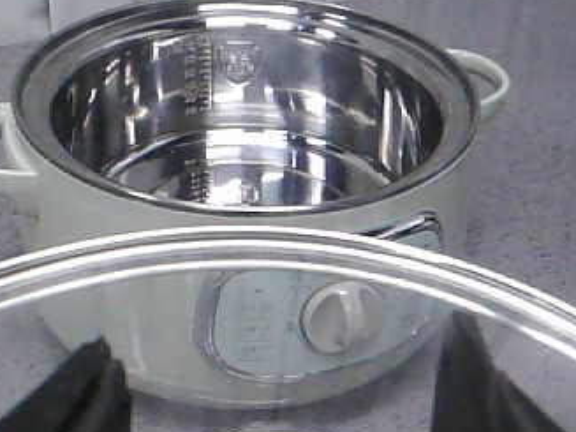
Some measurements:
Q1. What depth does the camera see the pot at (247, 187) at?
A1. 0.537 m

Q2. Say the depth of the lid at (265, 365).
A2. 0.397 m

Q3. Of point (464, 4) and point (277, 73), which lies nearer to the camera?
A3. point (277, 73)

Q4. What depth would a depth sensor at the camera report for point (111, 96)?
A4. 0.506 m

